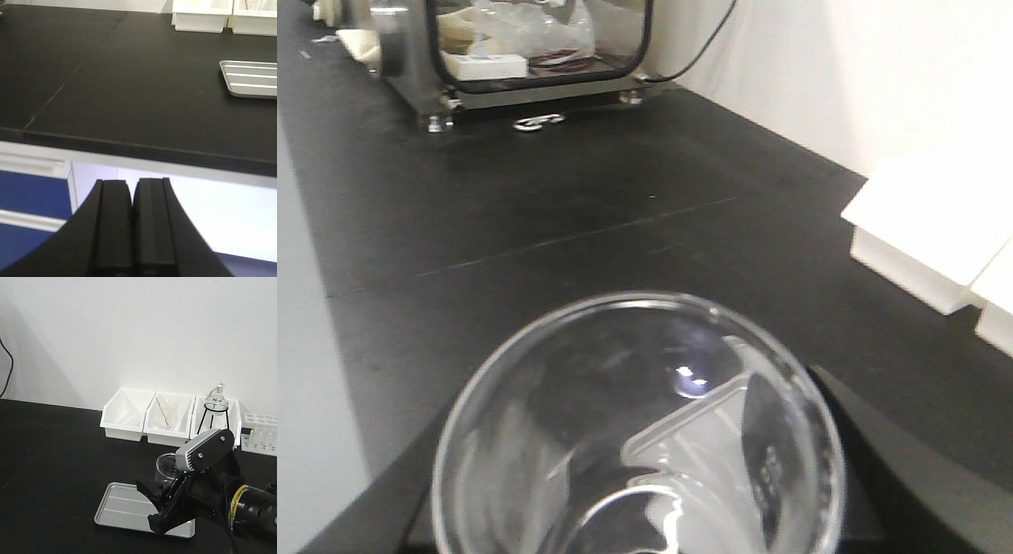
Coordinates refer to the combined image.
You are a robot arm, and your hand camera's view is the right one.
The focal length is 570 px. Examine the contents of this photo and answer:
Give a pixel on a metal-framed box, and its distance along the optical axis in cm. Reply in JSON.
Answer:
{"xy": [540, 47], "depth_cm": 111.4}

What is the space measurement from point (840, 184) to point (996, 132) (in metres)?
0.215

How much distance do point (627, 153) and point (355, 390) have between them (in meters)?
0.580

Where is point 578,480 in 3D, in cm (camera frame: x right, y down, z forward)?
(-1.4, 4.3, 11.4)

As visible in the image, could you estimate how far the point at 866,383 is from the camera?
20.28 inches

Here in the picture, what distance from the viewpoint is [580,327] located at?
0.114m

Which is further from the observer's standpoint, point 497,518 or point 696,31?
point 696,31

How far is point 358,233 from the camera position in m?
0.667

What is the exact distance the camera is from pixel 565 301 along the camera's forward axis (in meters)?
0.590

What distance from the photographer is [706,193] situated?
831mm

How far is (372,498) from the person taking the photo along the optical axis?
81 mm

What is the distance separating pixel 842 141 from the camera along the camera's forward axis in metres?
0.940

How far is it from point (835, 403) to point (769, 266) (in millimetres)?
582

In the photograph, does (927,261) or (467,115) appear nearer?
(927,261)

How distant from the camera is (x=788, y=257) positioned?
696mm

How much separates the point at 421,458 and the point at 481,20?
1.086 meters

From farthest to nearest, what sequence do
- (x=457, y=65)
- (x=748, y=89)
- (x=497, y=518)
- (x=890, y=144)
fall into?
1. (x=748, y=89)
2. (x=457, y=65)
3. (x=890, y=144)
4. (x=497, y=518)

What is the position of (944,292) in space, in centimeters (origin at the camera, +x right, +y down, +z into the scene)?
(31.1, 3.2, 59.9)
